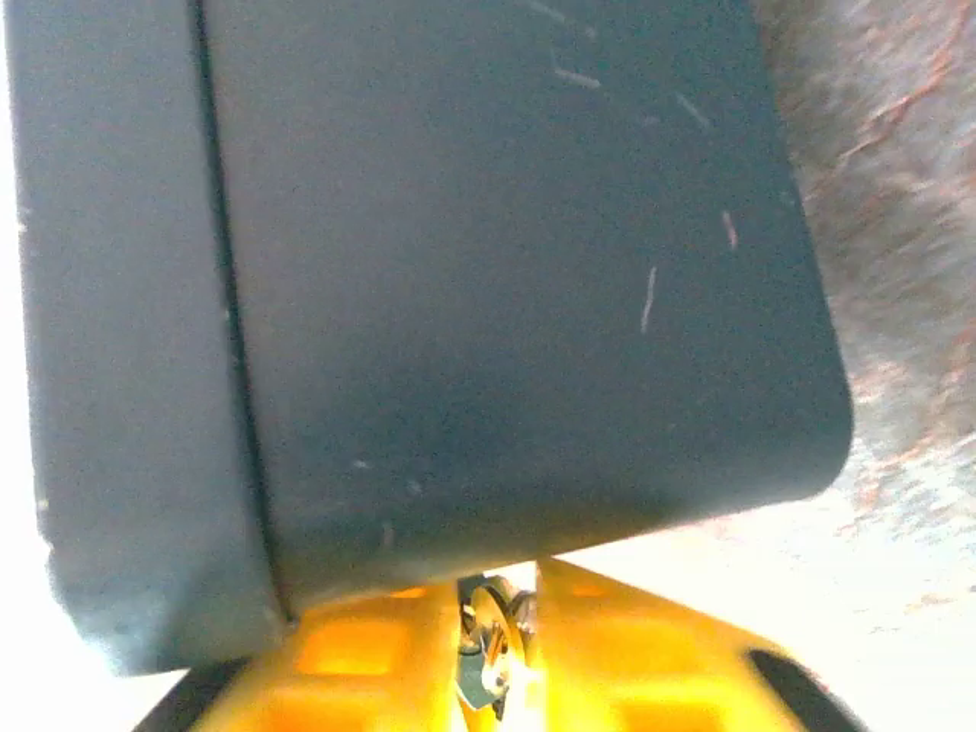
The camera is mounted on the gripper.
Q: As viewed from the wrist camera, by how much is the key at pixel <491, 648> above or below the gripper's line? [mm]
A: 12 millimetres down
